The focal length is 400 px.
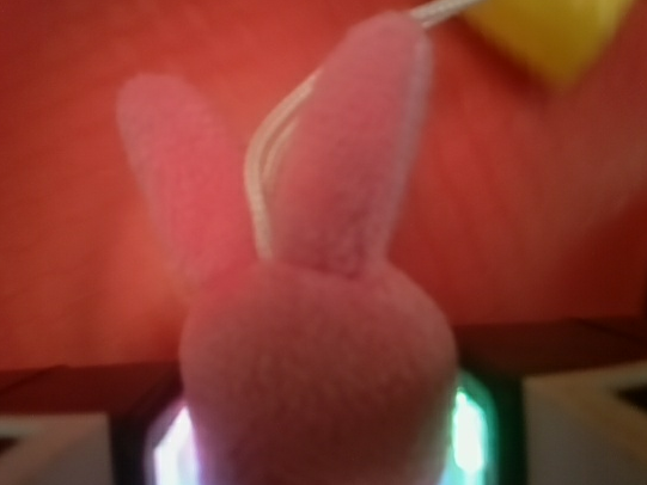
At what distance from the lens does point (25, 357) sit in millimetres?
80

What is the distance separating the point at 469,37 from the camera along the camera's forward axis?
81 mm

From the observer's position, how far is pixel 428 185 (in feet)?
0.26

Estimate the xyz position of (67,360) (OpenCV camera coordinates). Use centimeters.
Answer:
(-5.4, 2.5, 7.9)

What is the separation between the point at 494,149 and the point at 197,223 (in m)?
0.06

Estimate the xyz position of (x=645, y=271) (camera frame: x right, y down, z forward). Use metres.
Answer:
(0.068, 0.006, 0.080)

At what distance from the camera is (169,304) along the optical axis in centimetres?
7.9

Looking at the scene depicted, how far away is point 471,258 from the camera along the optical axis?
0.08 metres

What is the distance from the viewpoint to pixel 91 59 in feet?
0.26

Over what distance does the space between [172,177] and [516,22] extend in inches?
2.56

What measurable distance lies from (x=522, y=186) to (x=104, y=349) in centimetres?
9.3

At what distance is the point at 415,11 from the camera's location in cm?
7.9

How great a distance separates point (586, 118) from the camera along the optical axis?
8.0 cm

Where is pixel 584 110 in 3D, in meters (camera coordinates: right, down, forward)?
(0.055, -0.028, 0.080)

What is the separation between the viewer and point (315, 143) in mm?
66

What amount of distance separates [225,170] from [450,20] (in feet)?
0.18

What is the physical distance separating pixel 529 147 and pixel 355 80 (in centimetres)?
4.0

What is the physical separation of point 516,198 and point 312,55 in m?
0.05
